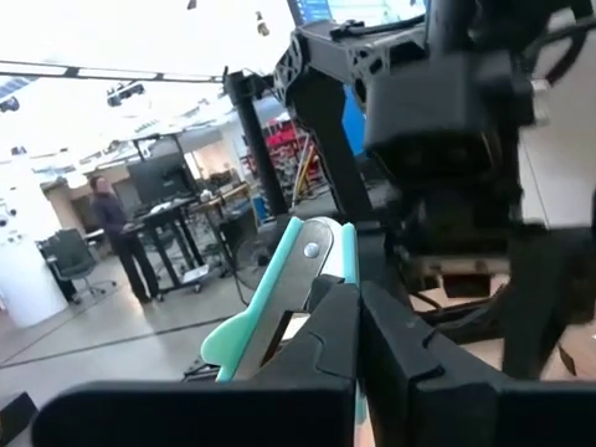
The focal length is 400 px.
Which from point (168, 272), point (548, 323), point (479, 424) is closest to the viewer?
point (479, 424)

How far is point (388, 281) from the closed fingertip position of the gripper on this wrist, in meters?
0.090

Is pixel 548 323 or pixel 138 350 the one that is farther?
pixel 138 350

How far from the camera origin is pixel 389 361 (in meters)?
0.071

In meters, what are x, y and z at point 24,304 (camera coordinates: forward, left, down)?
(4.993, 3.300, 0.985)

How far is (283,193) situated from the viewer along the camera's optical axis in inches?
39.96

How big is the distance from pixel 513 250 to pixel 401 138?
6.9cm

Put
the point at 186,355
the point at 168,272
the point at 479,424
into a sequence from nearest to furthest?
the point at 479,424 → the point at 186,355 → the point at 168,272

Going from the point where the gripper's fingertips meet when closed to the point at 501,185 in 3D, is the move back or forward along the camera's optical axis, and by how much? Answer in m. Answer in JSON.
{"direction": "forward", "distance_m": 0.058}

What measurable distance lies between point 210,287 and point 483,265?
14.062 feet

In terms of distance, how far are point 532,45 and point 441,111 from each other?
0.065 meters

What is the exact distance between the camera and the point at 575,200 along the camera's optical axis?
0.327m

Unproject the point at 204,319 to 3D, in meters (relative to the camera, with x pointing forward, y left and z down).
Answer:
(3.469, 0.794, 0.822)

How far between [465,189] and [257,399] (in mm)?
162

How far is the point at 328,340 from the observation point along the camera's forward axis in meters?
0.071

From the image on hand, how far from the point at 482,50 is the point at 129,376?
10.754 feet

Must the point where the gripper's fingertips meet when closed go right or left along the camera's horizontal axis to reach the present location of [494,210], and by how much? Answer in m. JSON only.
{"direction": "right", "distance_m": 0.072}

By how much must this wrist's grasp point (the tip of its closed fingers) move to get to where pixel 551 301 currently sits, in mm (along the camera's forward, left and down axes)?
(39, -81, 10)

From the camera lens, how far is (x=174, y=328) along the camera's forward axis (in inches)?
139.44

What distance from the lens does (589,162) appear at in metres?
0.310

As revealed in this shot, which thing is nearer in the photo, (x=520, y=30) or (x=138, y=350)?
(x=520, y=30)

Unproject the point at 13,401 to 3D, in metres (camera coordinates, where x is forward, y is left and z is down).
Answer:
(2.839, 1.957, 1.228)

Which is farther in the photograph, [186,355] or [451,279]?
[186,355]

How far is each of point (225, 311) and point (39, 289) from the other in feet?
10.004

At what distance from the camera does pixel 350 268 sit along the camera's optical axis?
4.88 inches

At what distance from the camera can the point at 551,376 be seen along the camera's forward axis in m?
0.423

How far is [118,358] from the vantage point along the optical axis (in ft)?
10.992
